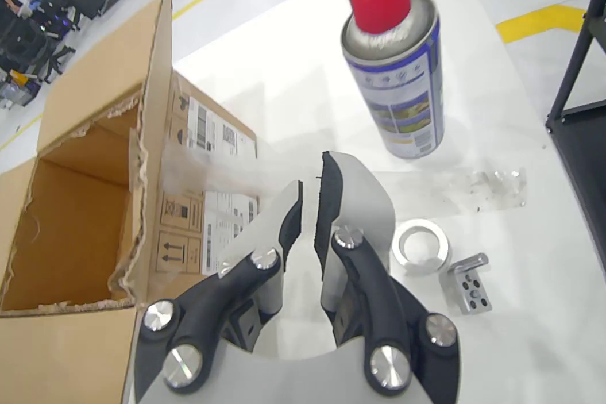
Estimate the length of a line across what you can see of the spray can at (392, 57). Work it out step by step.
True size: about 6.2 cm
Edge pixels: (346, 59), (440, 55)
Apparent size = sqrt((440 - 346)^2 + (59 - 55)^2) = 94 px
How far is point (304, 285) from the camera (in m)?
0.31
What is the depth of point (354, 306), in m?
0.08
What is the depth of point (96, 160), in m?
0.43
